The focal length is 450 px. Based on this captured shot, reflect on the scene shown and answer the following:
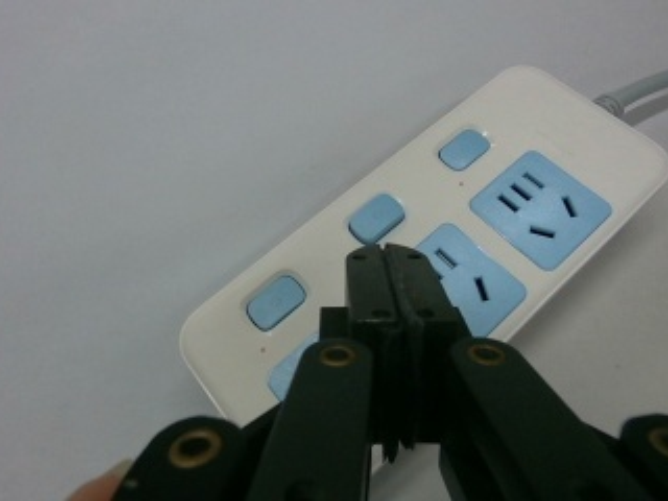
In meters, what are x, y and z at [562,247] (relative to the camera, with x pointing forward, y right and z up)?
(0.141, 0.072, 0.001)

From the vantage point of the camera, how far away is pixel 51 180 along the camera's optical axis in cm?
20.6

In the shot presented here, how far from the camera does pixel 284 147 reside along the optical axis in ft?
0.671

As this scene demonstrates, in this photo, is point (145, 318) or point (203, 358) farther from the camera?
point (145, 318)

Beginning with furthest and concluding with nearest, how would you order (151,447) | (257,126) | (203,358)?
(257,126)
(203,358)
(151,447)

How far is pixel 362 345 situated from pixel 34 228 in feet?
0.595

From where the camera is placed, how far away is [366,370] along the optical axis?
68 millimetres

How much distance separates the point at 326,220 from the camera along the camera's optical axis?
15.3 cm

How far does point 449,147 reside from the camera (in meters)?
0.161

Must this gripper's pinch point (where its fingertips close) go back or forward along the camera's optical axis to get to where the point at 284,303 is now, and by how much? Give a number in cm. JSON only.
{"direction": "forward", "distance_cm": 2.8}

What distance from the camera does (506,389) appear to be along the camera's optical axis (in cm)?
6.3

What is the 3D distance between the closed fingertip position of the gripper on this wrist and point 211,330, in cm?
5.9

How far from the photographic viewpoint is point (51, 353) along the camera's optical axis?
17.1cm

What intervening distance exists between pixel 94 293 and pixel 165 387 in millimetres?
50

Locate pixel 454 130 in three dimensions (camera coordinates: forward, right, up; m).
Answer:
(0.164, 0.044, 0.044)

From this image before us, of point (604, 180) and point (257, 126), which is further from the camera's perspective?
point (257, 126)

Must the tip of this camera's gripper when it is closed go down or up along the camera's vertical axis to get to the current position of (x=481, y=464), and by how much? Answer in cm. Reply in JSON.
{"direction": "down", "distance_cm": 2.2}

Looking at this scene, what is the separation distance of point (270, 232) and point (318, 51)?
0.105 m

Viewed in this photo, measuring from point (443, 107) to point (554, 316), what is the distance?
10.5 cm

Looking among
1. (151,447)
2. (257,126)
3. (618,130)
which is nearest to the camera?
(151,447)

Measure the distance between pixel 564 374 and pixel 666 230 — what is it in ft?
0.245

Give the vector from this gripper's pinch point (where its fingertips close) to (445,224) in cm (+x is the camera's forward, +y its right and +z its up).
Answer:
(3.4, 2.4, 1.6)

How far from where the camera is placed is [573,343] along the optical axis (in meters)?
0.158

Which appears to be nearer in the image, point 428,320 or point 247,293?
point 428,320

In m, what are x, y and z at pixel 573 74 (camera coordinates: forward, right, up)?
(0.211, 0.114, 0.084)

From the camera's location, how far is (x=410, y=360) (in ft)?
0.257

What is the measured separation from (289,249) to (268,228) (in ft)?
0.135
